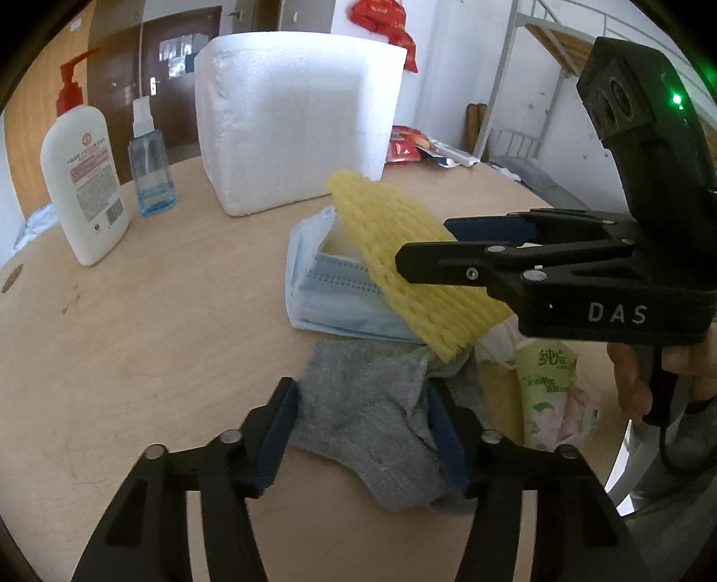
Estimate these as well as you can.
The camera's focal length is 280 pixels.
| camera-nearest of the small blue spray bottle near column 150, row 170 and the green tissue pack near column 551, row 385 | green tissue pack |
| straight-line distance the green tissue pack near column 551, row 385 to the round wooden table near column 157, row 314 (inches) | 9.2 |
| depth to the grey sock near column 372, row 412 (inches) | 4.1 |
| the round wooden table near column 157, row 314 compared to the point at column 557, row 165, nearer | round wooden table near column 157, row 314 |
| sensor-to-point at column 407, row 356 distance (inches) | 4.7 |
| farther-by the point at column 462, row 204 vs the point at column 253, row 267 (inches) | 4.3 |
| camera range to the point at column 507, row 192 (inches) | 14.0 |
